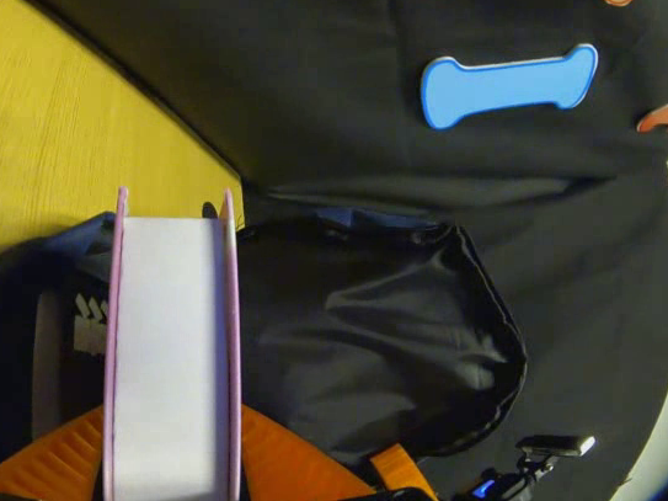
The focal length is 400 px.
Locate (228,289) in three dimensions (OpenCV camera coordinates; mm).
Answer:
(-30, 13, 108)

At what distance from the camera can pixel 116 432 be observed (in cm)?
8.2

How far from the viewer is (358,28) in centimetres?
31.8

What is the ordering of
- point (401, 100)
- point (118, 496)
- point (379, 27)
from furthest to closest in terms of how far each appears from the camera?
1. point (401, 100)
2. point (379, 27)
3. point (118, 496)

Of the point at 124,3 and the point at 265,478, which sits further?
the point at 124,3

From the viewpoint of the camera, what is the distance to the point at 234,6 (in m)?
0.26

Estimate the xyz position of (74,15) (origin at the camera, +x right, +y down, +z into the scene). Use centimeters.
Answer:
(-19.5, -23.4, 22.3)

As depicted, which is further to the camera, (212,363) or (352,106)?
(352,106)

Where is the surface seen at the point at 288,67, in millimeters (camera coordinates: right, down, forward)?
(-33, -215, 370)

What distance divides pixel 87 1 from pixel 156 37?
79mm

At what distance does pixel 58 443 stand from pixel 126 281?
0.06 metres

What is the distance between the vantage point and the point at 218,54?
0.33 m

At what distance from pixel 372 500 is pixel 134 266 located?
3.85 inches

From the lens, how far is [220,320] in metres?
0.10

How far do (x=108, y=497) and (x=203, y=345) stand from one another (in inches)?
2.21

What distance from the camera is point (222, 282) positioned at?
4.33 inches

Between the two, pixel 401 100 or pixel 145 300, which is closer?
pixel 145 300

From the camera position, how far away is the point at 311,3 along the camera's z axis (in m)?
0.27

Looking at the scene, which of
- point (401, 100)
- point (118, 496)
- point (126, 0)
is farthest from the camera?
point (401, 100)

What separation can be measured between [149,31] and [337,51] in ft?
0.60

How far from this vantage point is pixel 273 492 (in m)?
0.08

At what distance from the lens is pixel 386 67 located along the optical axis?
38.9 cm
